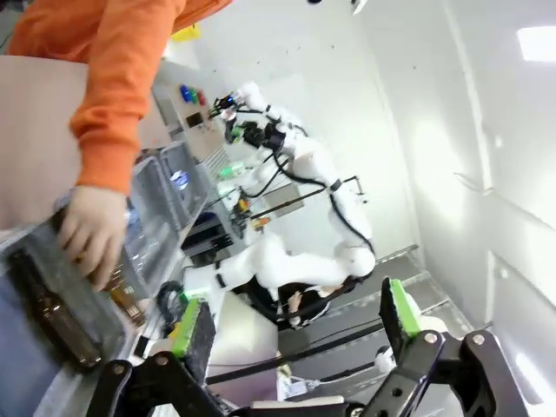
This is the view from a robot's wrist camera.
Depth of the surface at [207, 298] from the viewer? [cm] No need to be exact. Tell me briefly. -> I'd estimate 108 centimeters.
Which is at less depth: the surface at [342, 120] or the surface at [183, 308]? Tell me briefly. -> The surface at [183, 308].
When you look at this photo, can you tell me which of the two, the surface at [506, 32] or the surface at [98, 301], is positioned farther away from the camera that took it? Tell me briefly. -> The surface at [506, 32] is the more distant one.
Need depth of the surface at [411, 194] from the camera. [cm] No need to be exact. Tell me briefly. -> 333 centimeters from the camera.
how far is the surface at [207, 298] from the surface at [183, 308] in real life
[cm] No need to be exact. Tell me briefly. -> Around 9 centimeters.
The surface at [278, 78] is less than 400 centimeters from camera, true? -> yes
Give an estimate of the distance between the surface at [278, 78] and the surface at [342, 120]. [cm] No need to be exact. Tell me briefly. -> My estimate is 77 centimeters.
